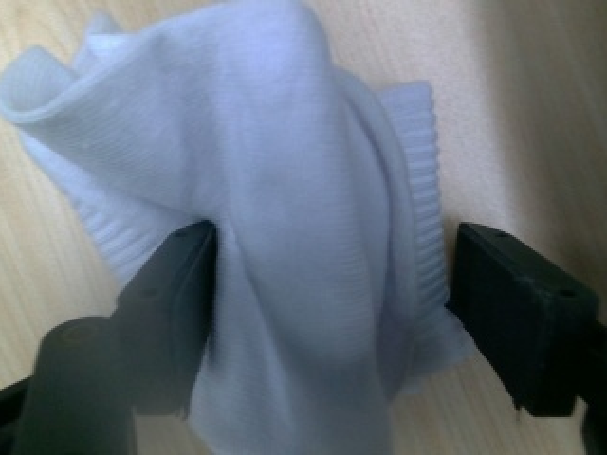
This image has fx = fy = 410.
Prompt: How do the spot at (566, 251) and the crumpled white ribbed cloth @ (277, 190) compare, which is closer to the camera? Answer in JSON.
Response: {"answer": "crumpled white ribbed cloth @ (277, 190)"}

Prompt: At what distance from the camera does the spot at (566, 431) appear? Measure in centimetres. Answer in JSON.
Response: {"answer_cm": 11.5}

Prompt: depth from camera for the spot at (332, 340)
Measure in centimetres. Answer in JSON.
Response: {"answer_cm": 8.6}

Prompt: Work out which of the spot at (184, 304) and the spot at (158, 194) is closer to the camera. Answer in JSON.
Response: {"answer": "spot at (184, 304)"}

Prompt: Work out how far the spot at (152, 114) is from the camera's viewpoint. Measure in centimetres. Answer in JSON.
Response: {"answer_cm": 9.1}

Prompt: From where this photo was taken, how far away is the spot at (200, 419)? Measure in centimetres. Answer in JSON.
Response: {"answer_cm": 10.1}

